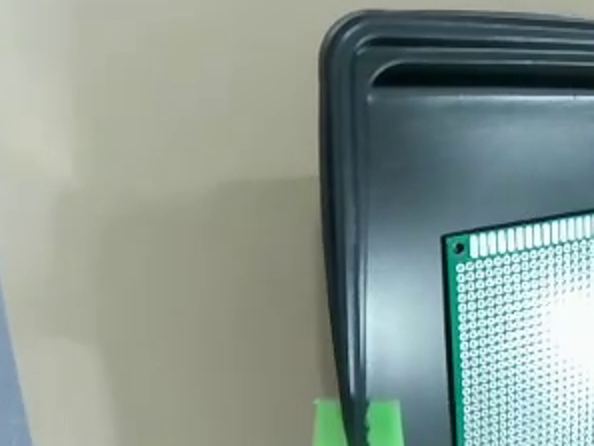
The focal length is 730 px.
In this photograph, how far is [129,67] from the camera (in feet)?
0.579

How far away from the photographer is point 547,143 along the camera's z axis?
0.153m

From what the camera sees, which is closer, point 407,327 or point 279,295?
point 407,327

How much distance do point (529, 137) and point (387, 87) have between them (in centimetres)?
3.6

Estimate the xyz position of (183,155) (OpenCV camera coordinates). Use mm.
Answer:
(-29, -17, 183)

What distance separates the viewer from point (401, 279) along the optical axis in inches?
5.96

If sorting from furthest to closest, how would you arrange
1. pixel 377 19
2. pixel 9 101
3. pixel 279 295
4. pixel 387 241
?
1. pixel 279 295
2. pixel 9 101
3. pixel 387 241
4. pixel 377 19

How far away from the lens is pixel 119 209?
18.3 centimetres

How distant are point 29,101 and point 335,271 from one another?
0.323 feet

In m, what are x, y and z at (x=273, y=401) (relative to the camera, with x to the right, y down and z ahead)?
(-0.007, 0.050, 0.200)

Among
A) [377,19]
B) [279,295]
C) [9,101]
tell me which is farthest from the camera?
[279,295]

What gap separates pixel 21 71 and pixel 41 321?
2.59 inches

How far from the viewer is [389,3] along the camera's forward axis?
7.24 inches

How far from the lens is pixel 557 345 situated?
16.3 cm

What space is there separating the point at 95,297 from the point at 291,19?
8.9cm

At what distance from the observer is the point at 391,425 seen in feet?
0.437

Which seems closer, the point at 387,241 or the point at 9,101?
the point at 387,241

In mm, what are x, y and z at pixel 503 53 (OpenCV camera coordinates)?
(37, -31, 123)

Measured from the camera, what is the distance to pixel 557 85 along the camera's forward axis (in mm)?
150

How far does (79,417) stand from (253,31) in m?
0.115

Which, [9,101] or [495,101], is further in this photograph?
[9,101]

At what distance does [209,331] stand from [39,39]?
0.292ft

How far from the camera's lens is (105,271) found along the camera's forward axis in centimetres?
18.6
